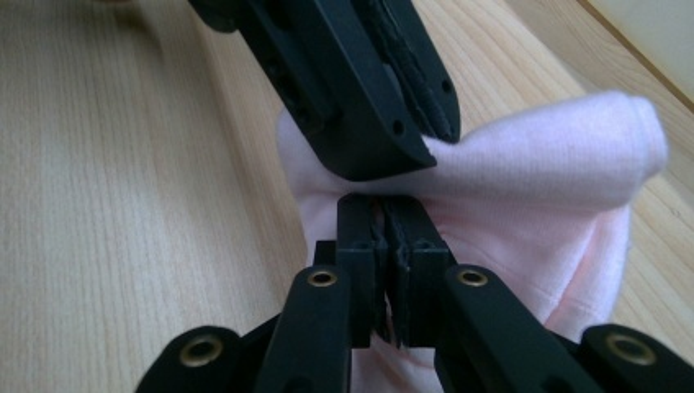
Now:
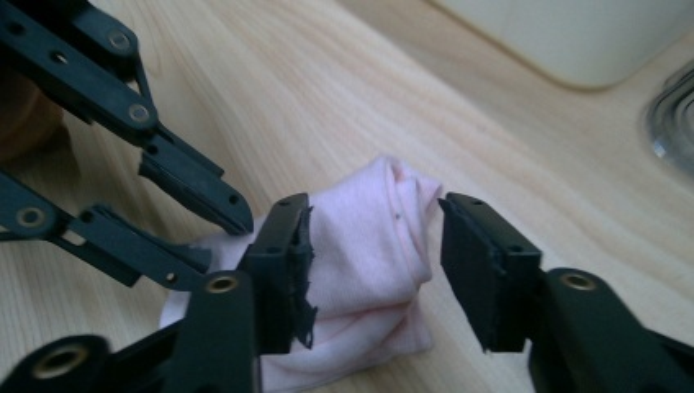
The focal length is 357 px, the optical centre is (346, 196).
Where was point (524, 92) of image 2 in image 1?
out of view
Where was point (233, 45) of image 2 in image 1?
hidden
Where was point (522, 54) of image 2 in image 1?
out of view
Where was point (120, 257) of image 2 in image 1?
on the gripper
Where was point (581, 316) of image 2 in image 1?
on the gripper
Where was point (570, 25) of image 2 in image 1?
out of view
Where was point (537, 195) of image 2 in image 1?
out of view
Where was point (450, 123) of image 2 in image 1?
[637, 195]
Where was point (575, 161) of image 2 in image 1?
out of view
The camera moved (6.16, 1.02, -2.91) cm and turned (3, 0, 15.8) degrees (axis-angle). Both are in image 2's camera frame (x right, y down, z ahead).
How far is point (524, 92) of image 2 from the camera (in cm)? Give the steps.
Same point in image 1: out of view, so can't triangulate
Depth by eye ≈ 17.6 cm
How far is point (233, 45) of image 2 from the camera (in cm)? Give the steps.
Same point in image 1: hidden, so can't triangulate
Depth by eye ≈ 20.4 cm
